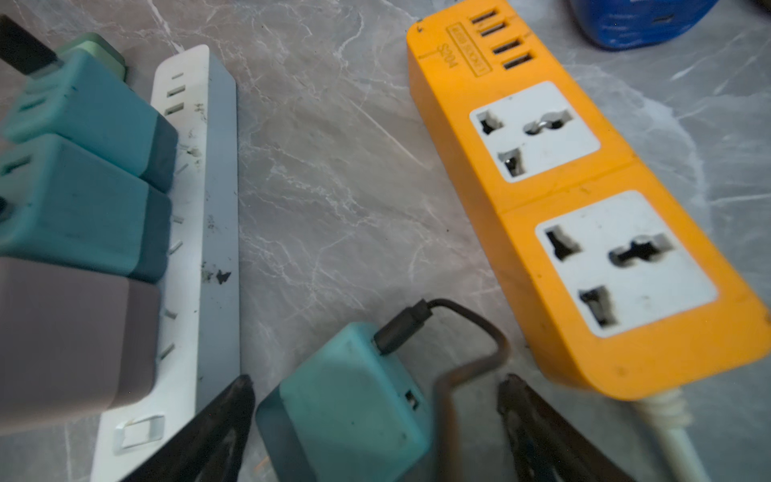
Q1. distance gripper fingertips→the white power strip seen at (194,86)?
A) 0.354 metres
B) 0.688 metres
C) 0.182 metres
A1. C) 0.182 metres

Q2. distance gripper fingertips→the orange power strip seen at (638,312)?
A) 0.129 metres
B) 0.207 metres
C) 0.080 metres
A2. C) 0.080 metres

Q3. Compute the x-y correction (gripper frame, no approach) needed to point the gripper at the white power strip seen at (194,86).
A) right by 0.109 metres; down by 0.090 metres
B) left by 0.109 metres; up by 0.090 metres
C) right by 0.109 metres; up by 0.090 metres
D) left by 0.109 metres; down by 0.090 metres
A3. B) left by 0.109 metres; up by 0.090 metres

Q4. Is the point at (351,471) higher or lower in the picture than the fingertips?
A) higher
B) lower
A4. B) lower

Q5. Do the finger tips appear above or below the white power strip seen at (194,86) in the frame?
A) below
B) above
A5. A) below

